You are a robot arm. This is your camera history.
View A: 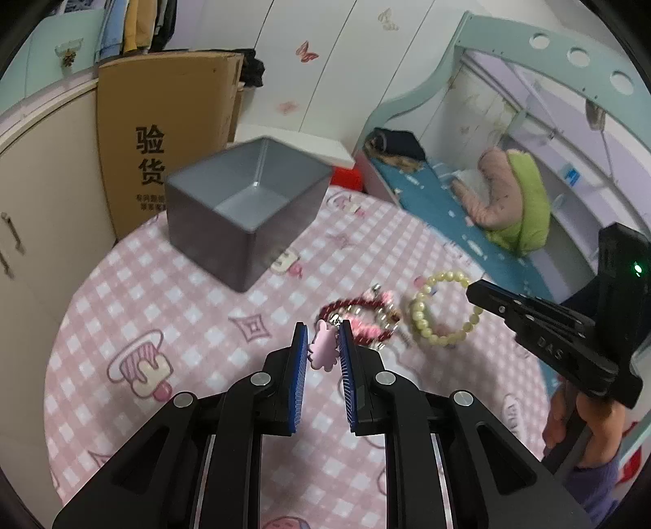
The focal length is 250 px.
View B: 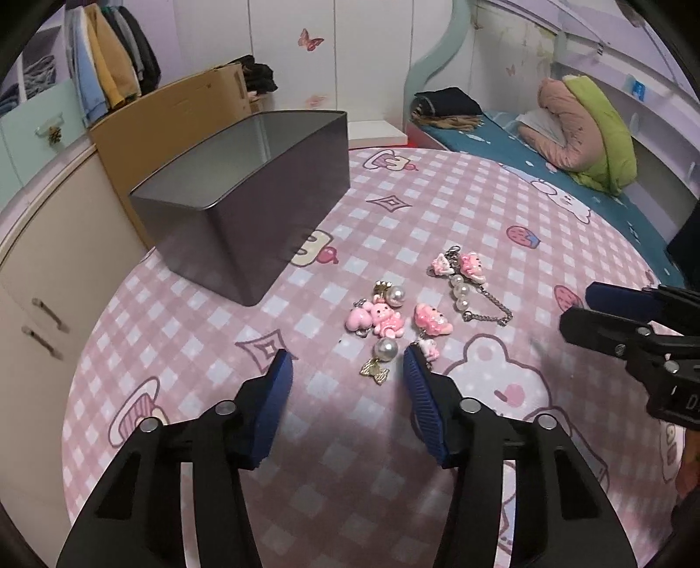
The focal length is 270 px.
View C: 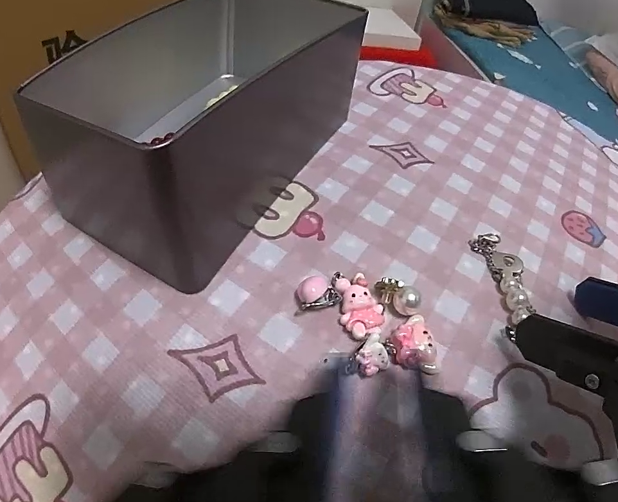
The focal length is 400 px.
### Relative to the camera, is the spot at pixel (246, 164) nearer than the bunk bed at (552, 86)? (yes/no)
Yes

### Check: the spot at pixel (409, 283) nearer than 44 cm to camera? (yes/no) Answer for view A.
Yes

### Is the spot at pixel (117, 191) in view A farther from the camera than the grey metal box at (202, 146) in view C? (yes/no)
Yes

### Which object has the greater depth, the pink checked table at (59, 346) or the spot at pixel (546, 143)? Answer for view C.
The spot at pixel (546, 143)

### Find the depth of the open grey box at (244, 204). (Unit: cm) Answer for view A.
26.5 cm

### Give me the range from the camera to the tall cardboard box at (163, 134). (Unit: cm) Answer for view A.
56.7 cm

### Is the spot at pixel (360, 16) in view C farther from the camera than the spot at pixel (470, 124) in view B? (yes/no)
No

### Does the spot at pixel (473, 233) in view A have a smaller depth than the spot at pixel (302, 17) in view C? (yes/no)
No

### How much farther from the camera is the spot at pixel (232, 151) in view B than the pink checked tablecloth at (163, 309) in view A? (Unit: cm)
3.2 cm

